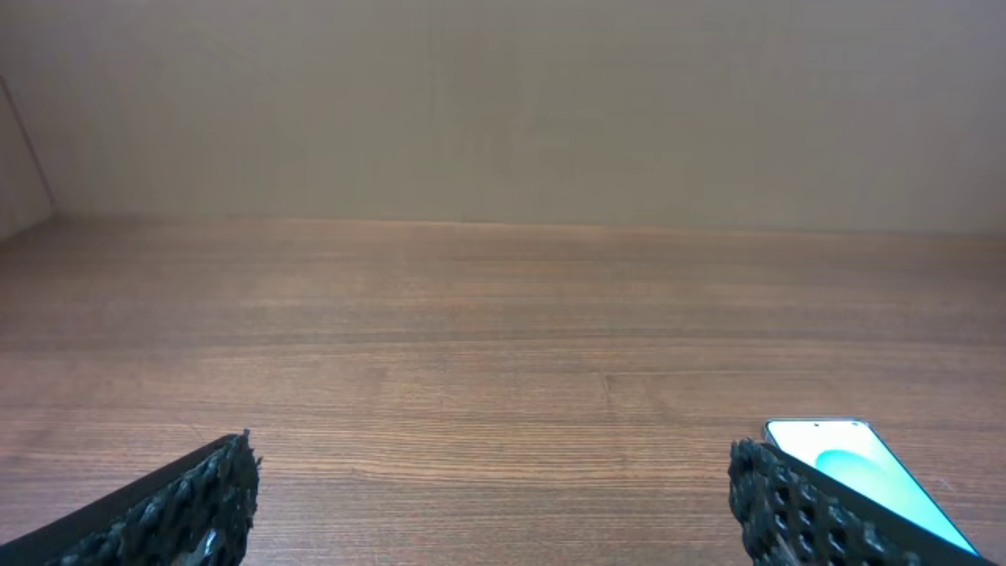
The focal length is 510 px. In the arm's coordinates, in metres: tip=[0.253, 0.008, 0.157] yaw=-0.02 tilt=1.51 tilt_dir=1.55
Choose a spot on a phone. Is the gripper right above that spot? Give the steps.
Phone: at (837, 445)
Going straight down, the gripper lands: below the image
Offset right in the image ≈ 0.213 m
Offset up in the image ≈ 0.161 m
Image right, in the arm's axes = (cos(yaw), sin(yaw)) = (cos(-0.02), sin(-0.02)) = (1.000, -0.020)
Image up, in the arm's axes = (-sin(yaw), cos(yaw)) = (0.020, 1.000)
Move = offset right * image right + offset up * image up = 0.213 * (1.000, -0.020) + 0.161 * (0.020, 1.000) = (0.216, 0.157) m
Target = tip + move = (0.253, 0.008) + (0.216, 0.157) = (0.469, 0.165) m
Distance to move = sqrt(0.216^2 + 0.157^2) = 0.267 m
Lined up (within 0.02 m)? 0.267 >= 0.02, so no
